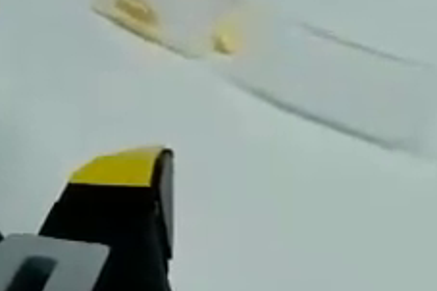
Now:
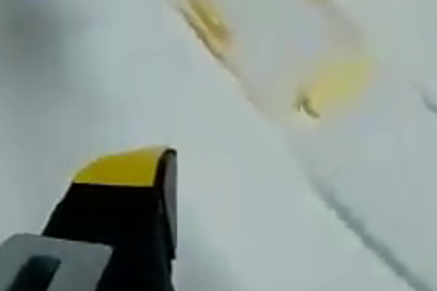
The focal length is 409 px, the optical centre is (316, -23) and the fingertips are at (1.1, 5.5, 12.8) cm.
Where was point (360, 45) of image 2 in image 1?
[247, 6]
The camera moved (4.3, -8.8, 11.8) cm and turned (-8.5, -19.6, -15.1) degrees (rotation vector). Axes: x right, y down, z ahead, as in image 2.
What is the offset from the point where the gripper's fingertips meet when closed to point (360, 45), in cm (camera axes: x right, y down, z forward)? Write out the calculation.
In image 1: (247, 6)
Lens distortion: small
With the camera's turn undone = (247, 6) rotated by (8.5, 19.6, 15.1) degrees = (390, -55)
Shift in y = -55 - 45 = -100 px
Pixels from centre = -55 - (-23) = -32 px
Depth = (focal length × move down - pixels from centre × move ahead) / shift = (409 × (-8.8) - (-32) × 11.8) / (-100) = (-3599.2 - (-377.6)) / (-100) = -3221.6 / (-100) = 32.2 cm
Right of the camera = (x - centre x) × depth / focal length = (360 - 316) × 32.2 / 409 = 3.5 cm
Down from the camera = (y - centre y) × depth / focal length = (45 - (-23)) × 32.2 / 409 = 5.4 cm
Offset = (right, down, depth) - fingertips = (3.5, 5.4, 32.2) - (1.1, 5.5, 12.8) = (2.4, -0.1, 19.4) cm
Is that point where the fingertips would close? no
